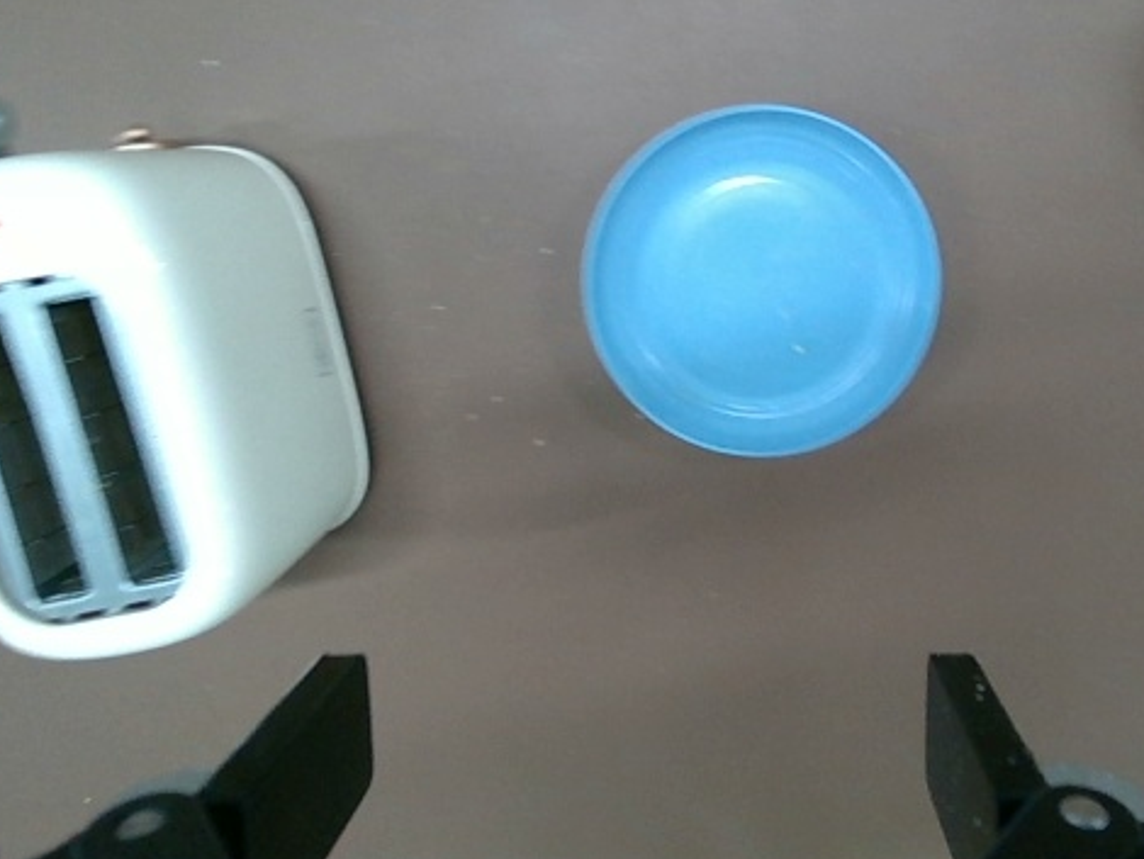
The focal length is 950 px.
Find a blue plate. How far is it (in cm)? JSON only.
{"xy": [760, 251], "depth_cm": 54.4}
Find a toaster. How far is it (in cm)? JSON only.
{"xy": [144, 417], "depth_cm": 39.5}
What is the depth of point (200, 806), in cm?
10.7
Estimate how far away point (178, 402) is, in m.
0.40
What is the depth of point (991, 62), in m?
0.53
